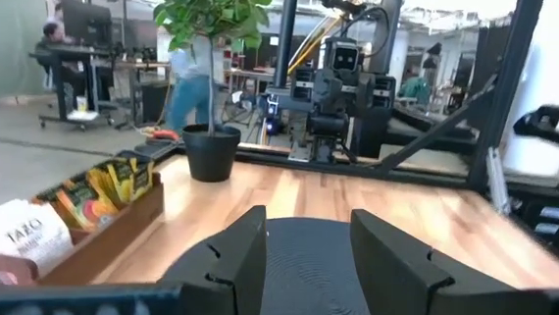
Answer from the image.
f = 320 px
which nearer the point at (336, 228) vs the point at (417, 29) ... the point at (336, 228)
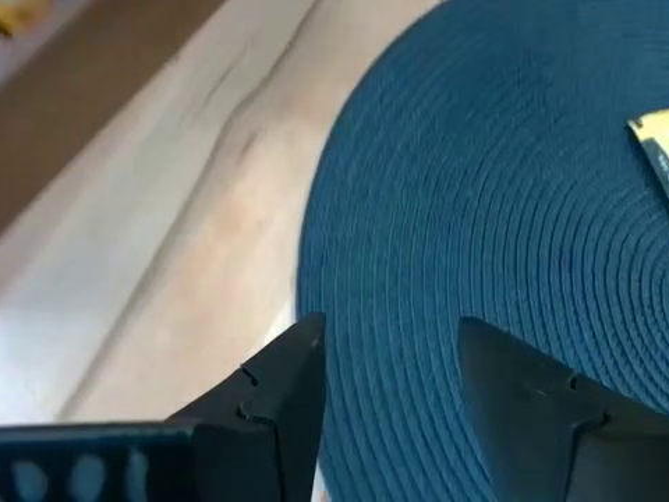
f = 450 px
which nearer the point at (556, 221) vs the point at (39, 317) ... the point at (39, 317)
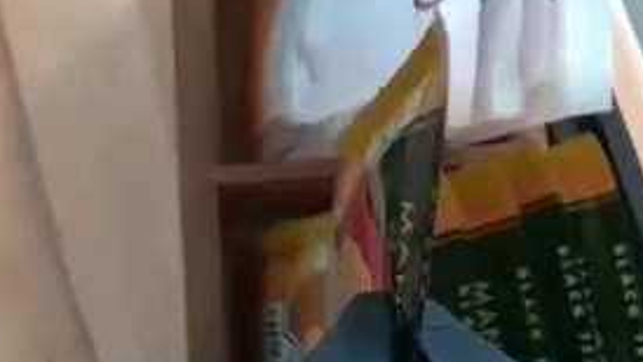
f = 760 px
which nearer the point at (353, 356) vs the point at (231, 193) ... the point at (353, 356)
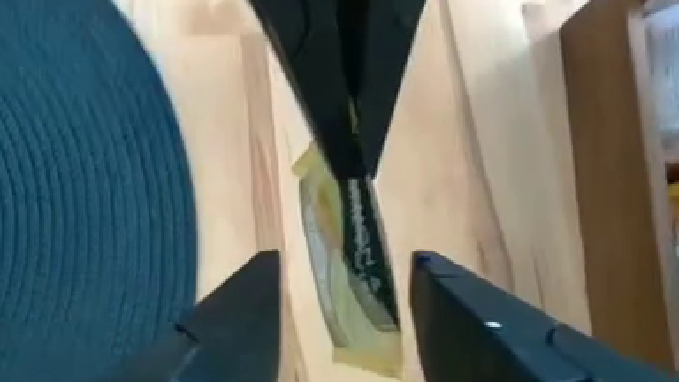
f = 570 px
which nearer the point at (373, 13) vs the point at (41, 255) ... the point at (373, 13)
